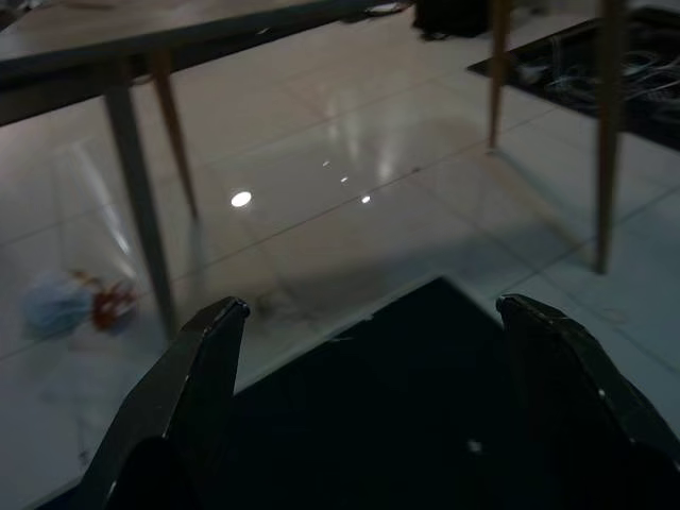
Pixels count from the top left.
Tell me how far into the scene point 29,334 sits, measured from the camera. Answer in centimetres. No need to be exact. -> 110 cm.
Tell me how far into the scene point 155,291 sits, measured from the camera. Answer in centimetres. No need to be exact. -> 85 cm.
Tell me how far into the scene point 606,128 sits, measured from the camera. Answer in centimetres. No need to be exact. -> 87 cm.
